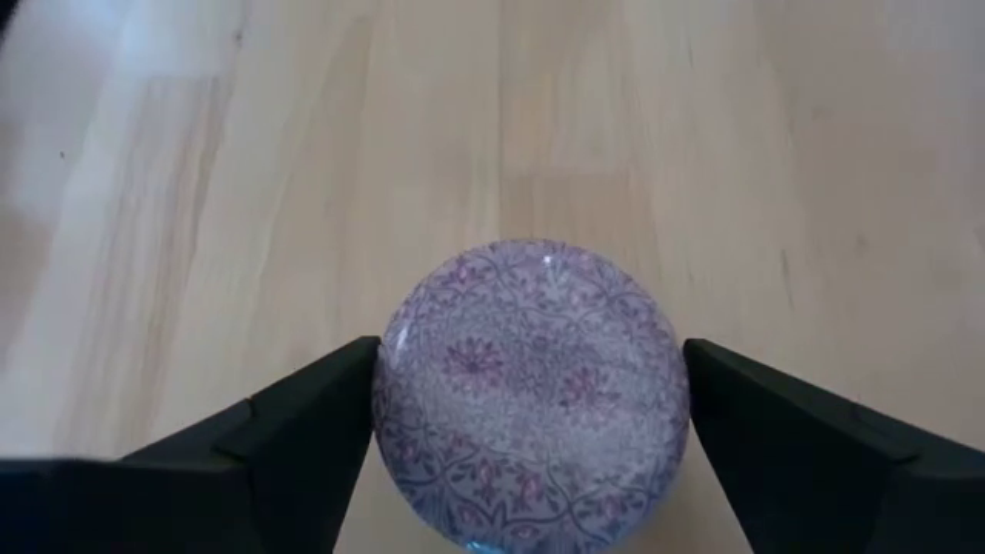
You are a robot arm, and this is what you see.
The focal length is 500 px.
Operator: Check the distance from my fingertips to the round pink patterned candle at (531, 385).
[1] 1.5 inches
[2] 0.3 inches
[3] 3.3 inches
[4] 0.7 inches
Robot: [4] 0.7 inches
